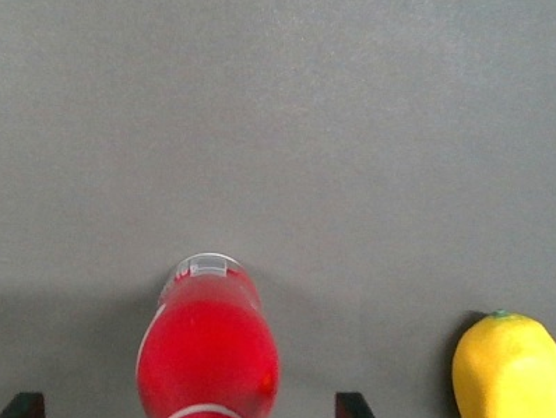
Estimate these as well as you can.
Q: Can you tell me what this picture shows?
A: A red bottle-like object and a yellow lemon-like fruit sit on a plain grey surface, with two dark gripper tips at the bottom edge.
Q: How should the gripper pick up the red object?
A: Close the fingers gently around its sides, keeping it steady so it doesn't tip or slip.
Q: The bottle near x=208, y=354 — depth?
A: 164 mm
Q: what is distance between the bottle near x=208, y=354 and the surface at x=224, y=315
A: 23 mm
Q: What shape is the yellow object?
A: Rounded and oval, like a lemon.
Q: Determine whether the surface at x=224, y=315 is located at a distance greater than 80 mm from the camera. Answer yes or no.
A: yes
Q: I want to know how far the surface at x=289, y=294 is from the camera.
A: 300 mm
